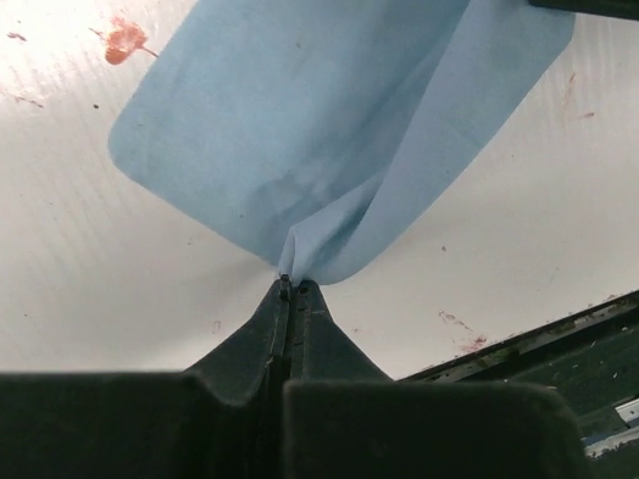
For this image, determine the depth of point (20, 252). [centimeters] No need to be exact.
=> 16cm.
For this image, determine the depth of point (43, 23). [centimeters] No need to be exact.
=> 13cm.
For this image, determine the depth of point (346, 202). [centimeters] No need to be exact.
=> 14cm.
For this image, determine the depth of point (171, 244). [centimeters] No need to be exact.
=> 16cm.
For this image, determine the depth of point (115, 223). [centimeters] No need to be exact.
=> 16cm.
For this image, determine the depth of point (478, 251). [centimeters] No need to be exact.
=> 18cm.
